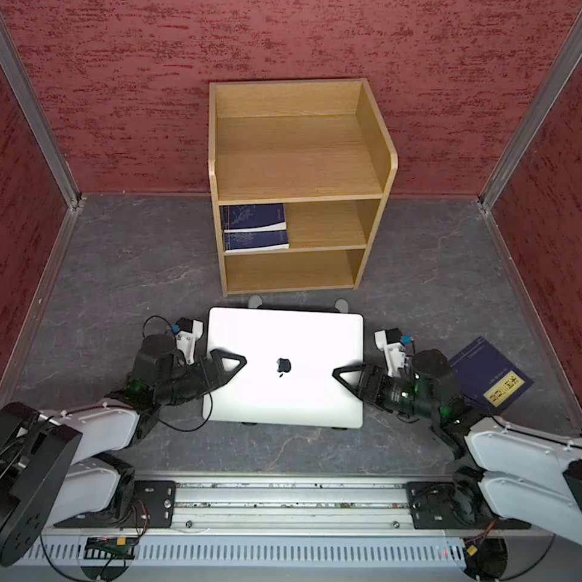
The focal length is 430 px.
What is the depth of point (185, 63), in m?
0.959
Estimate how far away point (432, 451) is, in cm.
81.7
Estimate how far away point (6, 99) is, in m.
0.959
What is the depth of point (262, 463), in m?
0.802
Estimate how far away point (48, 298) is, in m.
1.033
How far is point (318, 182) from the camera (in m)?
0.811
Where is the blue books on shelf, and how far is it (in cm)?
(245, 229), 90.4 cm
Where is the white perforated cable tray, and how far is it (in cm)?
(145, 550), 71.9 cm
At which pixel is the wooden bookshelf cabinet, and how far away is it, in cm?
(301, 170), 83.0 cm
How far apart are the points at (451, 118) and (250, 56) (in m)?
0.518
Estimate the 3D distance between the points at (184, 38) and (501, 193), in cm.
93.8
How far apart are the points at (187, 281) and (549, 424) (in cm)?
81.2
